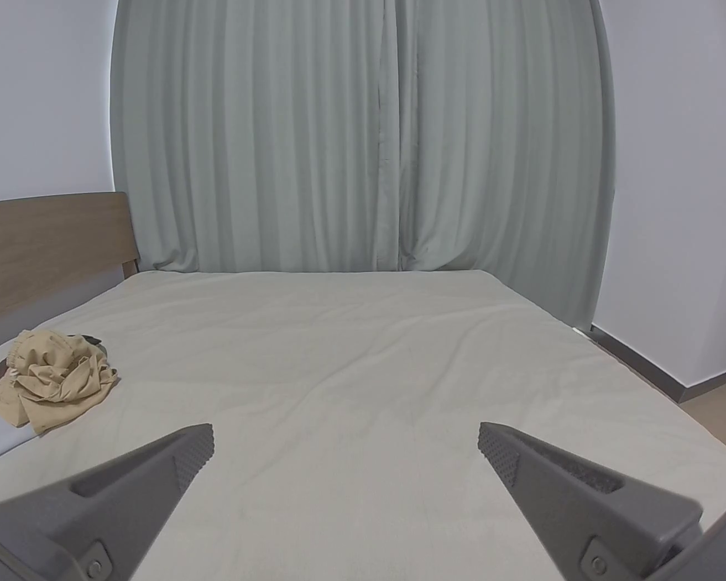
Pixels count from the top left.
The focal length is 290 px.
Please compare the spot at (374,46) and the spot at (346,464) and say which is nearer to the camera.
the spot at (346,464)

Please compare the spot at (576,317) and the spot at (109,403) and say which is nearer to the camera.
the spot at (109,403)

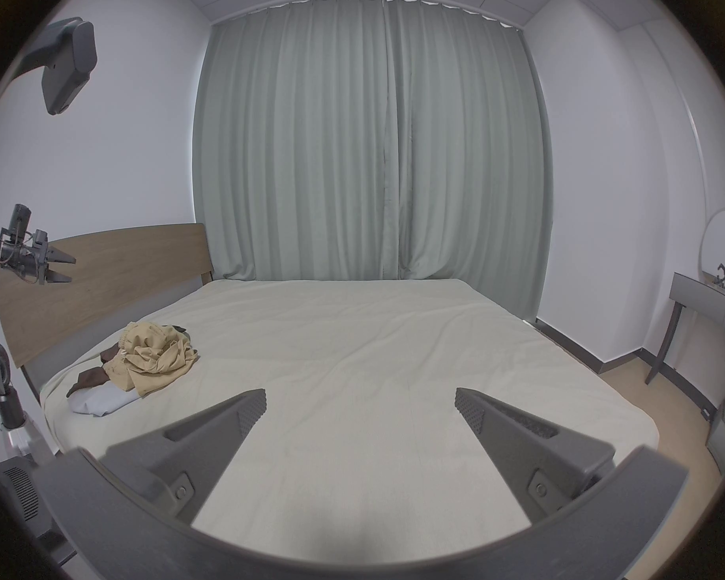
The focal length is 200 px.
Please compare the spot at (314,285) and the spot at (317,386) and say which is nearer to the camera.
the spot at (317,386)

Please compare the spot at (253,451) and the spot at (366,111) and say which is nearer to the camera.
the spot at (253,451)

